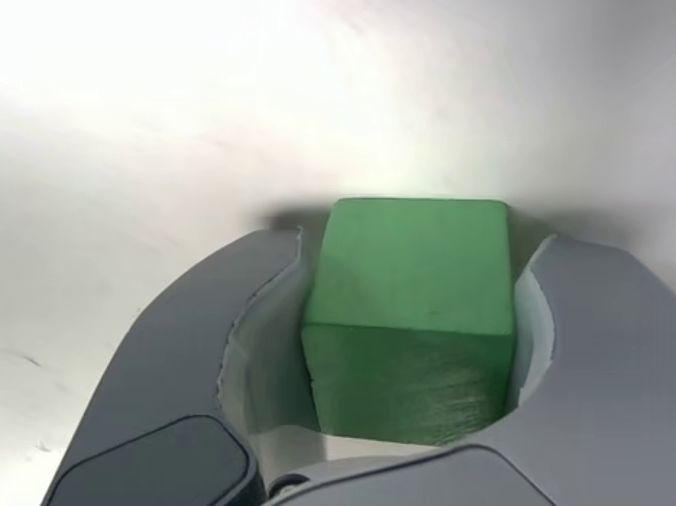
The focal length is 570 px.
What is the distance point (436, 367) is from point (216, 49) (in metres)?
0.077

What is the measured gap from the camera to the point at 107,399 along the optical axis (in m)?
0.078

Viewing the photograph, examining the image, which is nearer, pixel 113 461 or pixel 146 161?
pixel 113 461

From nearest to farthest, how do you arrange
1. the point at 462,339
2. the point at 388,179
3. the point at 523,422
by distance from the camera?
the point at 523,422 < the point at 462,339 < the point at 388,179

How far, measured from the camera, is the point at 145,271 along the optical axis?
0.164 meters

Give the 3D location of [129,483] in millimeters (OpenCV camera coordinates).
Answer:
(-25, 28, 66)

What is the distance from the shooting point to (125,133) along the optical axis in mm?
134

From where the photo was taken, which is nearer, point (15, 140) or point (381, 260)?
point (381, 260)

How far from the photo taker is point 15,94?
132mm

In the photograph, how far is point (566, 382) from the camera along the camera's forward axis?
0.071m

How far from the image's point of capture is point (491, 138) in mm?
120

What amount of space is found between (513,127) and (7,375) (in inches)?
8.28

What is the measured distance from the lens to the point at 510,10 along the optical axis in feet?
0.340

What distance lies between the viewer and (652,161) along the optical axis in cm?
11.7

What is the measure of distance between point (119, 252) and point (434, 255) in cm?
9.5

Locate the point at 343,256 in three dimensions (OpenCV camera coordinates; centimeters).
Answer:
(0.1, 0.1, 11.6)

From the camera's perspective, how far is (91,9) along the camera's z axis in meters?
0.115

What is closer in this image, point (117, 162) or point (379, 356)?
point (379, 356)

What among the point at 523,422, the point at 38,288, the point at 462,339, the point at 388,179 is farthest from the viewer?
the point at 38,288

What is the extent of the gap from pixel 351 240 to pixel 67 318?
0.118 m

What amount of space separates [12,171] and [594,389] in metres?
0.147

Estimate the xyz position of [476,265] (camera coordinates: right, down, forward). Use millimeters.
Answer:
(27, 3, 111)

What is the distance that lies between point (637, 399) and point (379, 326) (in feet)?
0.149
